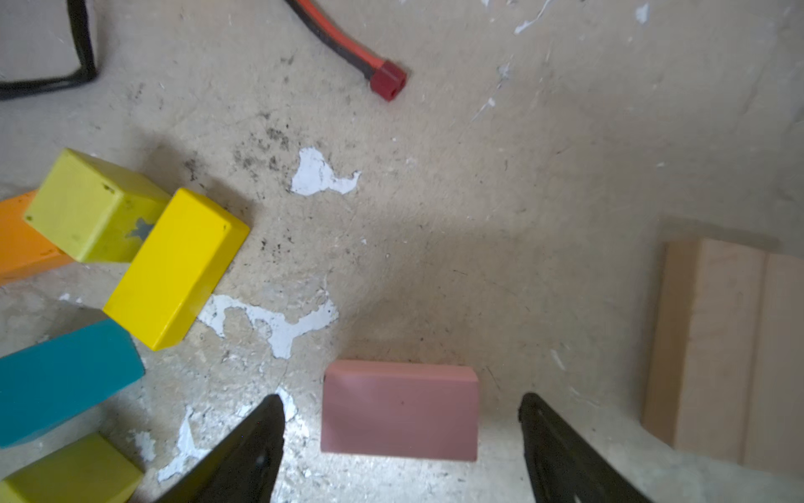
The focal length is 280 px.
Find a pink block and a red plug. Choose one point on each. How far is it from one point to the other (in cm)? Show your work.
Pink block: at (398, 409), depth ≈ 10.6 cm
Red plug: at (389, 79), depth ≈ 12.3 cm
Offset across the image ≈ 12.5 cm
Depth offset = 12.3 - 10.6 = 1.7 cm
Total distance = √(offset across the image² + depth offset²) = √(12.5² + 1.7²) = 12.6 cm
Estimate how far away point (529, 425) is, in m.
0.089
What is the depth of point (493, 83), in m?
0.130
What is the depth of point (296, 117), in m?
0.132
